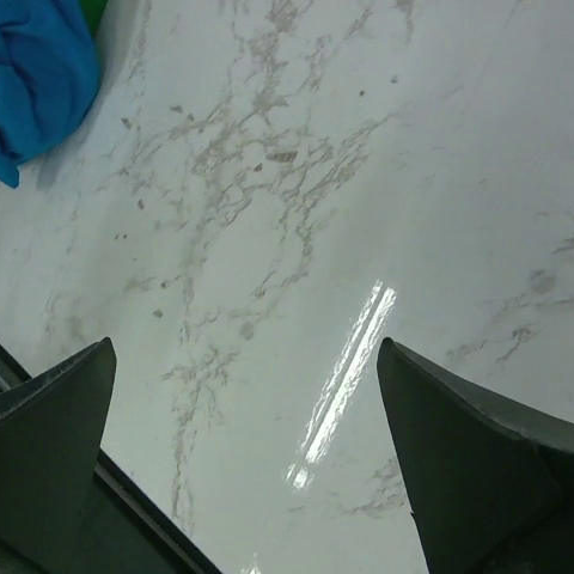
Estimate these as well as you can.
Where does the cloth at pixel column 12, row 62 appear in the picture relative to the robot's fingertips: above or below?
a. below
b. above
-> b
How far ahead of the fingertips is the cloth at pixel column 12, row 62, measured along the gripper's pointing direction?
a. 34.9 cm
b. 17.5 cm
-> a
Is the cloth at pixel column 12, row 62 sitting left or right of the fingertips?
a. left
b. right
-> a
